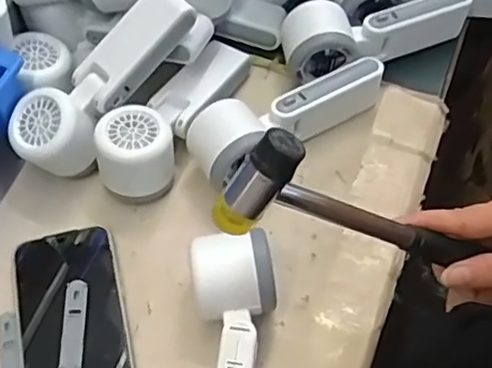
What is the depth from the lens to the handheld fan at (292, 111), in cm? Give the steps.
Edges: (194, 157), (380, 60)
True span across the view ≈ 16.6 cm
Span in pixels = sqrt((380 - 194)^2 + (157 - 60)^2) = 210 px
Focal length ≈ 610 px
Depth = focal length * true span / span in pixels = 610 * 16.6 / 210 = 48.2 cm
